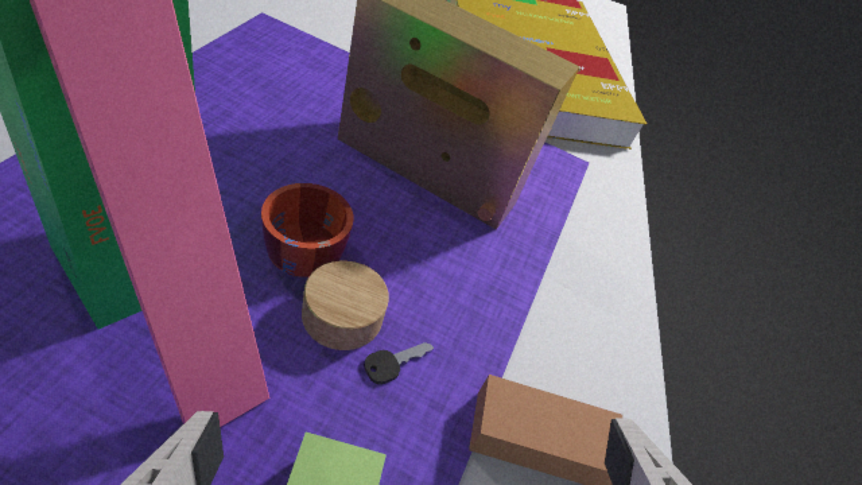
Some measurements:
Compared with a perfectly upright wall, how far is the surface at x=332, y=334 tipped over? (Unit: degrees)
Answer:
0 degrees.
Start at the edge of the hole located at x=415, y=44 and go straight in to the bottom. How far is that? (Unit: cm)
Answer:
0.9cm.
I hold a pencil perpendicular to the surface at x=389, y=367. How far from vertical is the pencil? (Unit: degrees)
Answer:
0 degrees.
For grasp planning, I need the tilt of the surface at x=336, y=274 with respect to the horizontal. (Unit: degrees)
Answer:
0 degrees.
